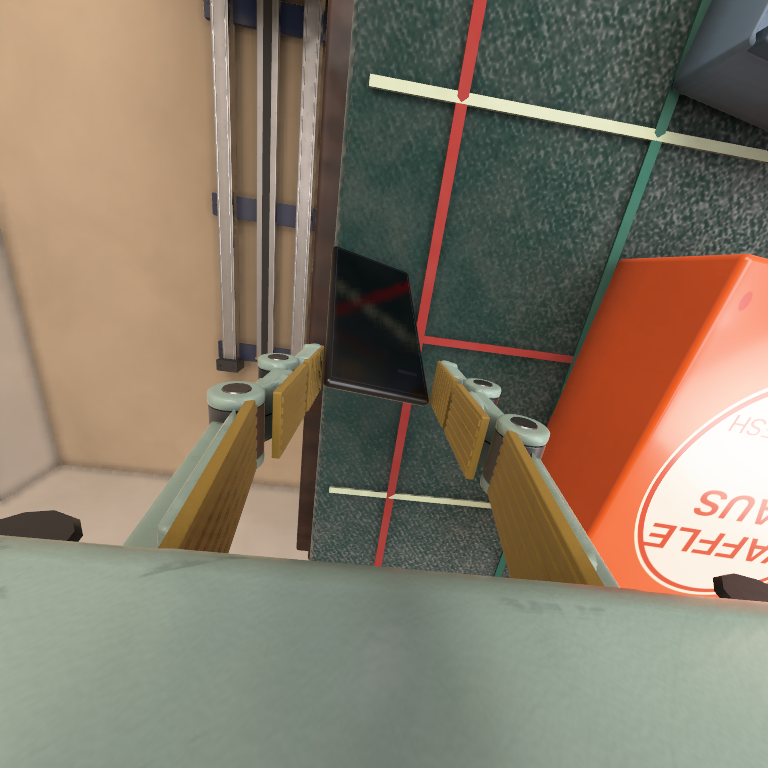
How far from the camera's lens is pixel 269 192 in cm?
90.4

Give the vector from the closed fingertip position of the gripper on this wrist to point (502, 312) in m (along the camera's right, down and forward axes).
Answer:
(0.130, -0.078, 0.133)

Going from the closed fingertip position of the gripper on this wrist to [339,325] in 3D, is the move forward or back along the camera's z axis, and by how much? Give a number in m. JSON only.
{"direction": "forward", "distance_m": 0.025}

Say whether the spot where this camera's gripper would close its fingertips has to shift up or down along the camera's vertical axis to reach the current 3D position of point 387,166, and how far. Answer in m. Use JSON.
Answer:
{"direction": "up", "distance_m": 0.200}

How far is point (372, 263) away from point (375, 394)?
0.143 metres

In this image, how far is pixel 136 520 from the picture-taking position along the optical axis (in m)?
1.042

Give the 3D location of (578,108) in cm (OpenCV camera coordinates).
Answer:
(17.1, -24.2, 27.3)

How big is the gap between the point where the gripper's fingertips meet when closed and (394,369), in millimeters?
29

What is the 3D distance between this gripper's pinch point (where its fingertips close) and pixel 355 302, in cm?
8.3

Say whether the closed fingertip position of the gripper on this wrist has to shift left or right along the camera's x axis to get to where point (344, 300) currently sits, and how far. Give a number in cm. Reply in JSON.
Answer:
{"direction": "left", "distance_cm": 2.7}

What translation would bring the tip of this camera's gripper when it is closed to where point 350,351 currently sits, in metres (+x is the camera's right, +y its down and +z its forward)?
(-0.020, -0.024, 0.015)

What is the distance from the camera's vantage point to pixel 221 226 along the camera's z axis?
92.1 centimetres

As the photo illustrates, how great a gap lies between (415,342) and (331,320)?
7.0 cm

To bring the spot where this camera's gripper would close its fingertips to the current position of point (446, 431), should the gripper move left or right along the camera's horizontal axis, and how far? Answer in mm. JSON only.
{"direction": "right", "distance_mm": 39}

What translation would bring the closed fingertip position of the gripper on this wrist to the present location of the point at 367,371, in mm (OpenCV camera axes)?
(-8, -10, 12)

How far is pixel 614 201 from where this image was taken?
0.299 metres

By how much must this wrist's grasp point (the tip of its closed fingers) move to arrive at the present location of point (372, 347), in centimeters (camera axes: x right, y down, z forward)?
(-0.5, -2.8, 2.7)

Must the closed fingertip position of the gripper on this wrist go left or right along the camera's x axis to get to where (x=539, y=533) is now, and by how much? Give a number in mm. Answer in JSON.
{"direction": "right", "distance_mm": 44}

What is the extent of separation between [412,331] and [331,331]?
7.2cm

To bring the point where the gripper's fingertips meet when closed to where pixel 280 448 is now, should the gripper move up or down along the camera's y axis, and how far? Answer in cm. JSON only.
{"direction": "down", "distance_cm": 2.7}
